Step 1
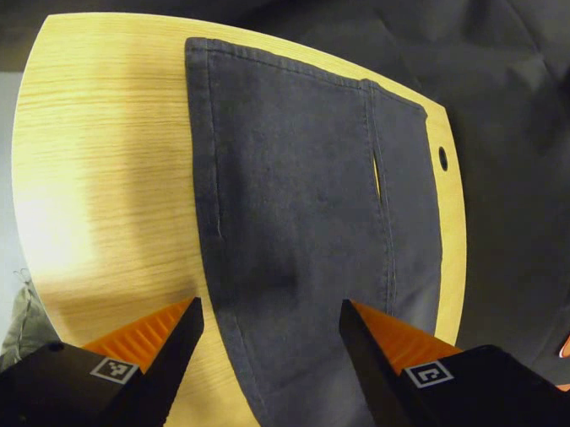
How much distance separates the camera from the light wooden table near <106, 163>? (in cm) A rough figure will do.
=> 14 cm
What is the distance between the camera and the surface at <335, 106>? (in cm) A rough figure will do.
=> 28 cm
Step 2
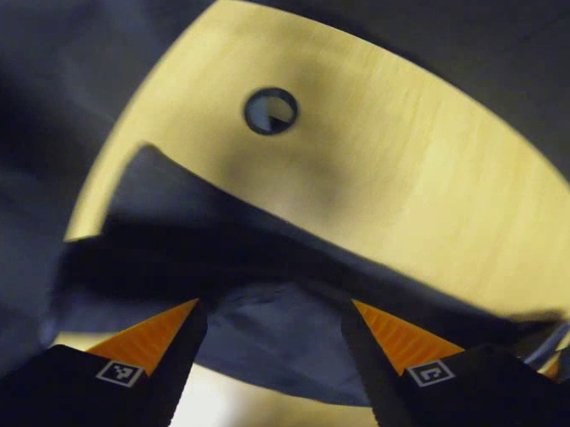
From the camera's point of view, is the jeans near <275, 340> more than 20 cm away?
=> Yes
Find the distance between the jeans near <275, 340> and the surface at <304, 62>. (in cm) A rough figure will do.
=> 37 cm
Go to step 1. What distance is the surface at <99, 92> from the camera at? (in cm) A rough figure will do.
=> 13 cm
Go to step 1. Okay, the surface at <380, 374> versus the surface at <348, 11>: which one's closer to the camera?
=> The surface at <380, 374>
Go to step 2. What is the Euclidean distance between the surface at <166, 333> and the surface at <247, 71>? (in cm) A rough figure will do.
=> 30 cm
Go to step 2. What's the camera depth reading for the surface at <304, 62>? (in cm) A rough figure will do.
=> 28 cm
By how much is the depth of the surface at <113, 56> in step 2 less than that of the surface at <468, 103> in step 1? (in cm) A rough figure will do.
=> 25 cm
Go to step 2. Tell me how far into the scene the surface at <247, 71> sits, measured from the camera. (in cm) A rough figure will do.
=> 27 cm
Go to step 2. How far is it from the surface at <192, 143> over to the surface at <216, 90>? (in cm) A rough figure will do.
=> 8 cm
